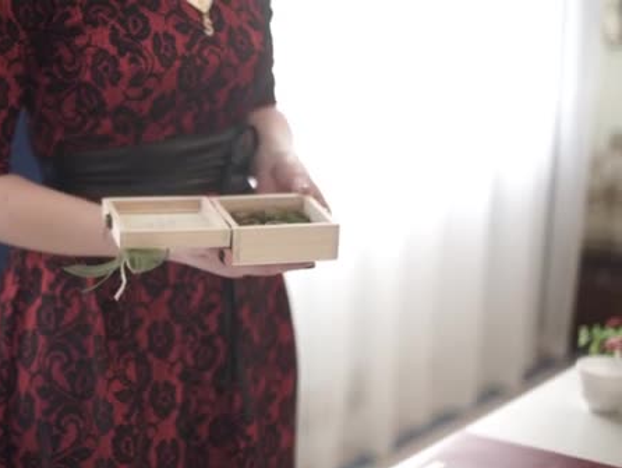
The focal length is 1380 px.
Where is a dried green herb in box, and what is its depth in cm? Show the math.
Position in the image: (269, 217)
Endpoints: (230, 215), (307, 217)
Span in pixels = sqrt((307 - 230)^2 + (217 - 215)^2) = 77 px
Real span: about 8.8 cm
Distance = focal length * real span / span in pixels = 1380 * 8.8 / 77 = 157.7 cm
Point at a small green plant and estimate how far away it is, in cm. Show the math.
Position in the image: (120, 266)
Endpoints: (69, 273), (168, 254)
Span in pixels = sqrt((168 - 69)^2 + (273 - 254)^2) = 101 px
Real span: about 10.6 cm
Distance = focal length * real span / span in pixels = 1380 * 10.6 / 101 = 144.8 cm
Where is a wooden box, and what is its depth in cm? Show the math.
Position in the image: (225, 228)
Endpoints: (105, 217), (336, 236)
Span in pixels = sqrt((336 - 105)^2 + (236 - 217)^2) = 232 px
Real span: about 25.2 cm
Distance = focal length * real span / span in pixels = 1380 * 25.2 / 232 = 149.9 cm
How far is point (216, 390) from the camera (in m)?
1.74
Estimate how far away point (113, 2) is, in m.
1.61
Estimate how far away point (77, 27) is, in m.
1.59
